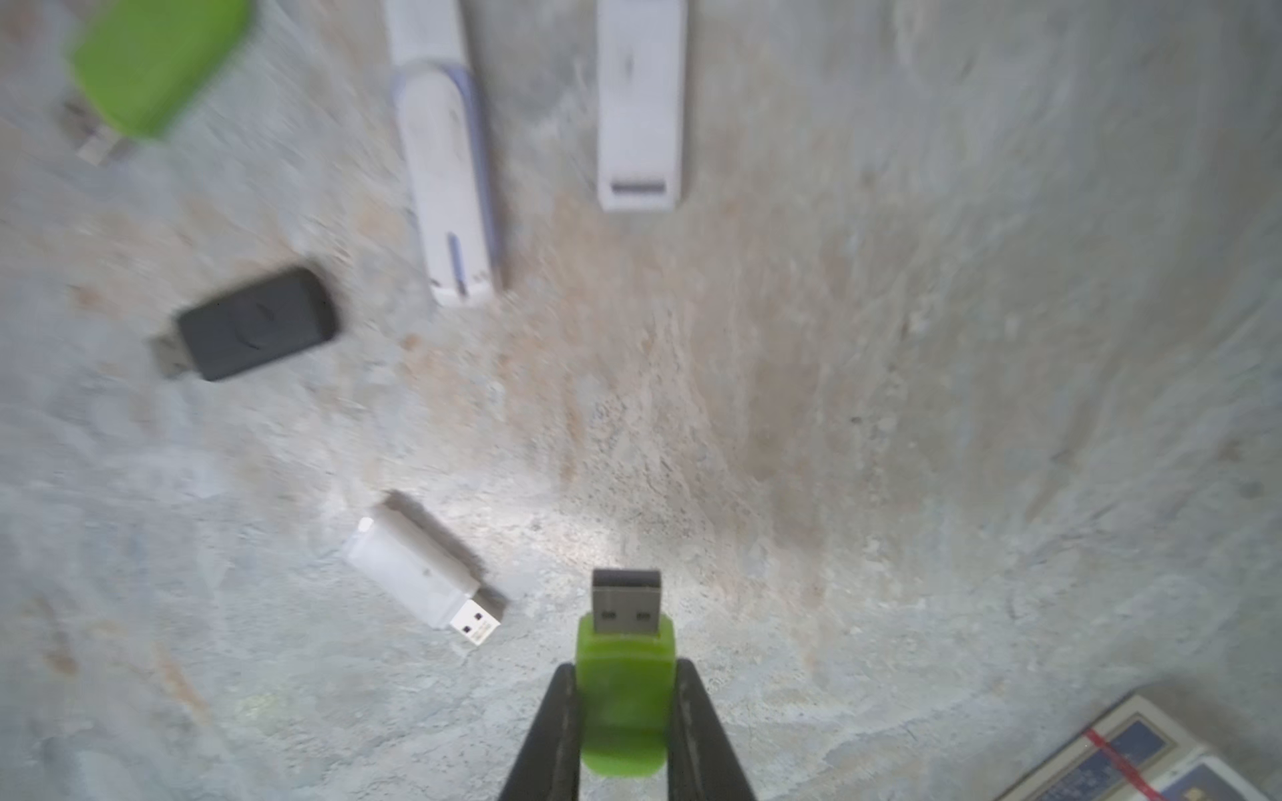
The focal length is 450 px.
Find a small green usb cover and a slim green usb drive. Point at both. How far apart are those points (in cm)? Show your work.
Small green usb cover: at (625, 655), depth ~ 8.2 cm
Slim green usb drive: at (149, 51), depth ~ 10.5 cm
Offset across the image ~ 16.4 cm
Depth offset = 10.5 - 8.2 = 2.3 cm
Total distance = sqrt(offset across the image**2 + depth offset**2) = sqrt(16.4**2 + 2.3**2) = 16.6 cm
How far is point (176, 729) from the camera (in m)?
0.16
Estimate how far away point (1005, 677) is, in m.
0.14
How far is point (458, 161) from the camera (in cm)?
10.8
